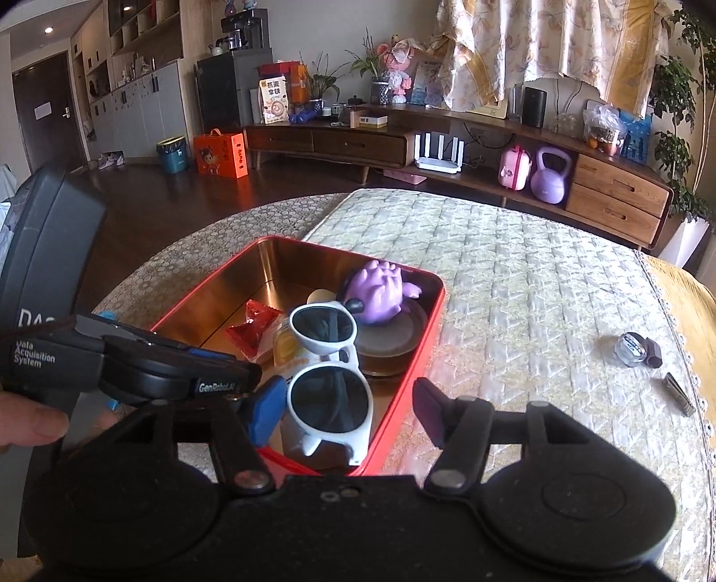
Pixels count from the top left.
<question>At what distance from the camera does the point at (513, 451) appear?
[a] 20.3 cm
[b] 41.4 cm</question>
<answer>a</answer>
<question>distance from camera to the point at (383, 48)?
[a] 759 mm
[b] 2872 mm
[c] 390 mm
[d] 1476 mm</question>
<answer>d</answer>
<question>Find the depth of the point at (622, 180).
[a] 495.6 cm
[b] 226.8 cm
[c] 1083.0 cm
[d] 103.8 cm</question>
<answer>d</answer>
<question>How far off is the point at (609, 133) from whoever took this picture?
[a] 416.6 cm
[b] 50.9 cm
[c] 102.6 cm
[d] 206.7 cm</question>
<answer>c</answer>
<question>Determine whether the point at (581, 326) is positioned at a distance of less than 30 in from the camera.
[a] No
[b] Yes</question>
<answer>b</answer>
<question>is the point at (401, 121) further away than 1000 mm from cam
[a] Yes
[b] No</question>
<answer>a</answer>
